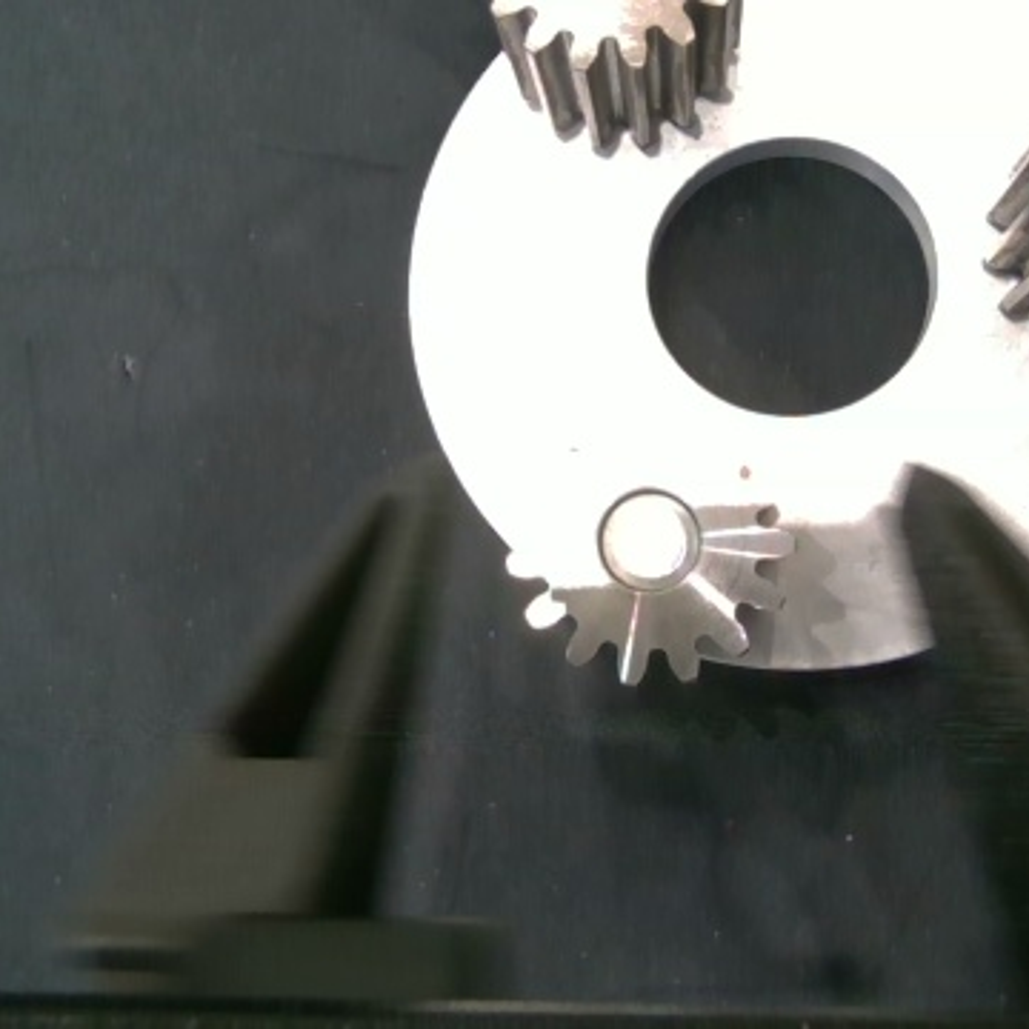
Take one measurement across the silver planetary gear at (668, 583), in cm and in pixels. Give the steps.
True span ≈ 3.4 cm
Opposite edges: (576, 630), (778, 529)
Apparent span = √((778 − 576)² + (630 − 529)²) = 226 px
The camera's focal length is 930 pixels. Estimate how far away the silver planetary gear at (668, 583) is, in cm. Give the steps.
Depth = focal length × true span ÷ apparent span = 930 × 3.4 ÷ 226 = 14.0 cm
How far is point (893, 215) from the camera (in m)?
0.176
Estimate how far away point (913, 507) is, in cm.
12.2
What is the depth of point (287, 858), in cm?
7.1
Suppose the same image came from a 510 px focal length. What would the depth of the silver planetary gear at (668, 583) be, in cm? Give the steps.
Depth = focal length × true span ÷ apparent span = 510 × 3.4 ÷ 226 = 7.7 cm
